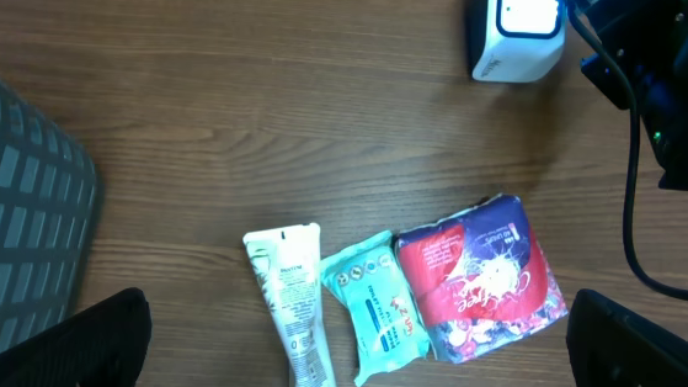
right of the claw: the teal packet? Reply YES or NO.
YES
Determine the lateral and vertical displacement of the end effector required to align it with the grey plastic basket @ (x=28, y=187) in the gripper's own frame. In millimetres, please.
left 218 millimeters and down 56 millimeters
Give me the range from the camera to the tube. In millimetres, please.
approx. 383 millimeters
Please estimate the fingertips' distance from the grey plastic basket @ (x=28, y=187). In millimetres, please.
approx. 278 millimeters
